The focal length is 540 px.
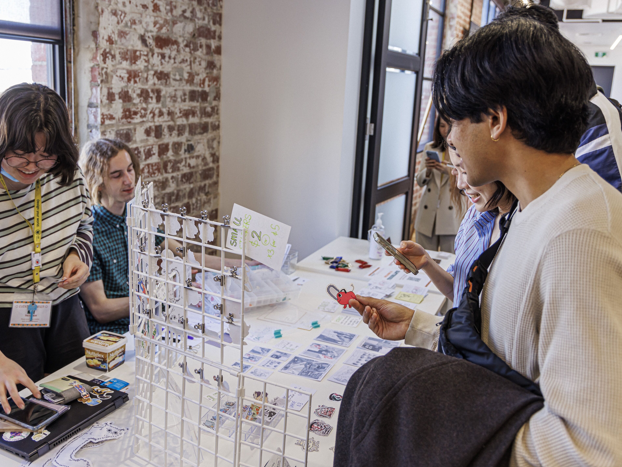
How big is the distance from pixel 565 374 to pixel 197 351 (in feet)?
3.75

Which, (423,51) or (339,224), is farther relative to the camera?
(423,51)

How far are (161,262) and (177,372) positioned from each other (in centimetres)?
25

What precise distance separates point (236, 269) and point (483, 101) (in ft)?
1.80

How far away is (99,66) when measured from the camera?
8.71 feet

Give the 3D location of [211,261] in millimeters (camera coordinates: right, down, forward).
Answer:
(-353, 97, 1906)

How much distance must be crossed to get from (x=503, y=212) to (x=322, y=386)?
0.75m

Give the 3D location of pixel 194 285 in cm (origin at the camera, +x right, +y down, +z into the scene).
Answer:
(-25, 11, 113)

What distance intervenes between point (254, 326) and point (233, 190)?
1941mm

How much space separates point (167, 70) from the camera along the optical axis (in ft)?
10.3

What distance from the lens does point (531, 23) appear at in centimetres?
87

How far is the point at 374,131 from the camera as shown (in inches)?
143

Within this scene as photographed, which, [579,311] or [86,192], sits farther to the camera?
[86,192]

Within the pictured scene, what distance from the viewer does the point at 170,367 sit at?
1218 millimetres

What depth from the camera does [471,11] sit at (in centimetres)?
711

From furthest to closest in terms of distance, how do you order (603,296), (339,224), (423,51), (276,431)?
(423,51), (339,224), (276,431), (603,296)

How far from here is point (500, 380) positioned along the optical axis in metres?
0.85

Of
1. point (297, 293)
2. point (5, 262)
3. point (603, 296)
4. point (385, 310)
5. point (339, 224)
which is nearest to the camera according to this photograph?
point (603, 296)

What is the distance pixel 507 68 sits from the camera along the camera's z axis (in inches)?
33.6

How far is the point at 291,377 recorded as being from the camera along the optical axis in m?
1.70

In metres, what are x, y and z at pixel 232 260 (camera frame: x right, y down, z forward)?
(-0.23, 0.08, 1.54)

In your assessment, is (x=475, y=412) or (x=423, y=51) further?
(x=423, y=51)

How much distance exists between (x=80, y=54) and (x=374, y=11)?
72.9 inches
